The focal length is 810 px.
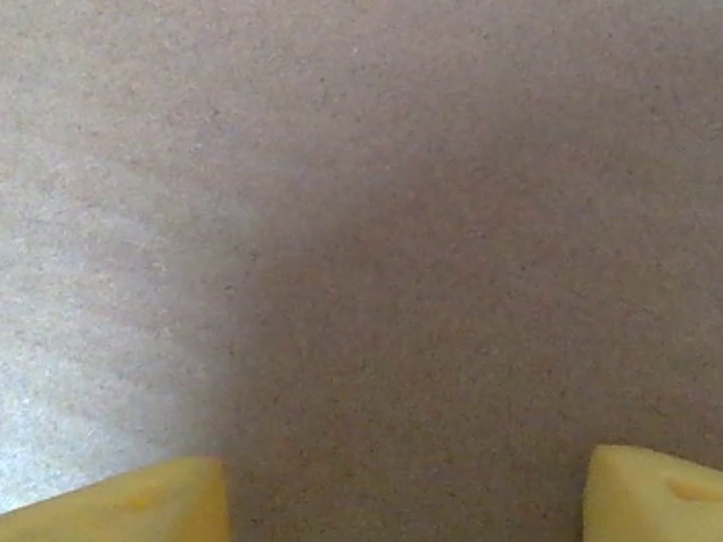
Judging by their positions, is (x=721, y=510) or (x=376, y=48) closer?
(x=721, y=510)

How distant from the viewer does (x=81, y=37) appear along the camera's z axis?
0.107 metres

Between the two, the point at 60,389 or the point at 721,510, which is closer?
the point at 721,510

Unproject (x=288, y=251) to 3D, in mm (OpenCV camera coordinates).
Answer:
(-9, -3, 103)

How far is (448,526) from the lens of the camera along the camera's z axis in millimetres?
100

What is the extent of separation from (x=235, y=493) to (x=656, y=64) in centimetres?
7.4

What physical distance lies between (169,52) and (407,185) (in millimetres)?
36

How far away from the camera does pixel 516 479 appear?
9.8 centimetres

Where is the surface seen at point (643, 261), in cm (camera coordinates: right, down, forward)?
(3.3, -0.1, 9.4)

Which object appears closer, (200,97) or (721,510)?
(721,510)

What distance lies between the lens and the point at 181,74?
0.105 m

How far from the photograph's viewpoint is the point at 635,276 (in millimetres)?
94

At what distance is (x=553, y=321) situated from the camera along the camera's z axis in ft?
0.316

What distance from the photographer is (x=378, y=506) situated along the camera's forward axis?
0.102 m

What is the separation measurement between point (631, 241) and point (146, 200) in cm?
6.1

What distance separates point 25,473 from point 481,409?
61mm

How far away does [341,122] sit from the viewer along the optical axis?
0.330 feet

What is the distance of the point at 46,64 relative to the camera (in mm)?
109

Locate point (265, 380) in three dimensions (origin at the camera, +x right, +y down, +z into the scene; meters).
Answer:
(-0.012, 0.014, 0.104)

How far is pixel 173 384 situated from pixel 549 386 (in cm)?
4.7
